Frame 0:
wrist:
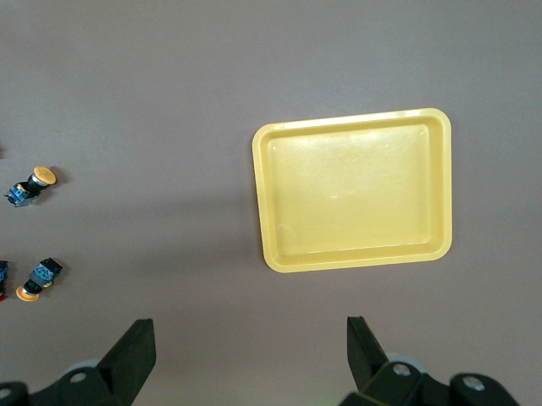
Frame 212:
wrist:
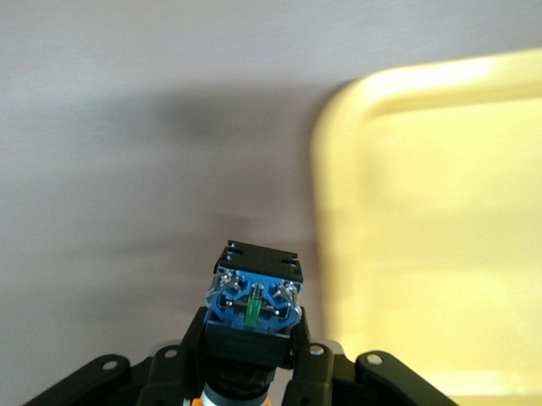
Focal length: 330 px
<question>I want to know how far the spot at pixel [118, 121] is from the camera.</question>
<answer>The depth is 196mm.</answer>
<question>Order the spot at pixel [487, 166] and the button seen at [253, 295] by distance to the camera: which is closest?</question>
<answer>The button seen at [253, 295] is closer.</answer>
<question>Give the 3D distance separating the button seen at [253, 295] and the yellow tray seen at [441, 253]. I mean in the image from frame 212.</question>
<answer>Roughly 145mm.</answer>
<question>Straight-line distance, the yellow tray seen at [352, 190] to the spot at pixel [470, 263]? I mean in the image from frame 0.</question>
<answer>Roughly 263mm.</answer>
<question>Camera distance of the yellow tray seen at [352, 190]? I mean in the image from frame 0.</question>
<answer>It's 590mm away.</answer>
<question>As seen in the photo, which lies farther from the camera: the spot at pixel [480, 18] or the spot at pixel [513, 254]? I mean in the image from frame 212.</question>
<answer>The spot at pixel [513, 254], it's more distant.</answer>
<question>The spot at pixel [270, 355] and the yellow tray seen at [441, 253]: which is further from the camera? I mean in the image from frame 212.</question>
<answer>The yellow tray seen at [441, 253] is farther.</answer>
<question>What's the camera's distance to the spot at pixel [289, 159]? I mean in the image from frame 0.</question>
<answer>The spot at pixel [289, 159] sits about 585mm away.</answer>
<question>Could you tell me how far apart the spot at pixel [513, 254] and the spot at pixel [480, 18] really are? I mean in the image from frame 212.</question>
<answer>The distance is about 143mm.</answer>
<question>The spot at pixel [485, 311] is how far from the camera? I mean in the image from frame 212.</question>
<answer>224mm.</answer>
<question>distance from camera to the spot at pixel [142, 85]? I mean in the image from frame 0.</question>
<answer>Looks like 570mm.</answer>
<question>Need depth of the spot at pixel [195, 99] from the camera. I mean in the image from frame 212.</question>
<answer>It's about 188mm away.</answer>
